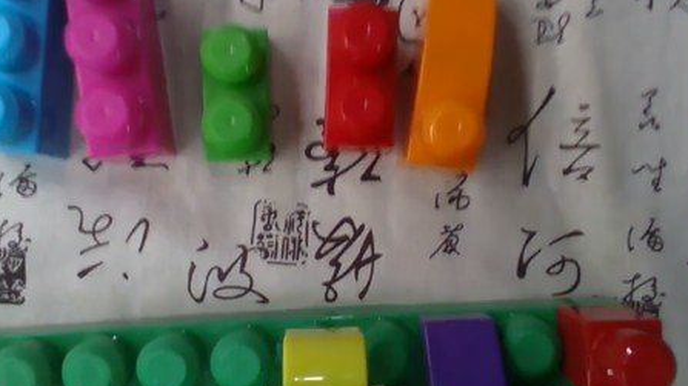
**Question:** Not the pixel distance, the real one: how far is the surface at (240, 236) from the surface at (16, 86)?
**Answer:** about 0.117 metres

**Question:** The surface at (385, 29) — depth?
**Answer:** about 0.287 metres

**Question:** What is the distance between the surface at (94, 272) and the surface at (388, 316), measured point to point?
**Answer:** about 0.141 metres

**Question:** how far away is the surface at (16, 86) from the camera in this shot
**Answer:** about 0.296 metres

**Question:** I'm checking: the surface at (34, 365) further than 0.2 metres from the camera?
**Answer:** yep

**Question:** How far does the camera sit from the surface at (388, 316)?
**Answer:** about 0.316 metres

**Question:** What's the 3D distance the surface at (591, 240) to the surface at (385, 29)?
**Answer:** about 0.148 metres

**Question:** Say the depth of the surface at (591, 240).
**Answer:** about 0.341 metres

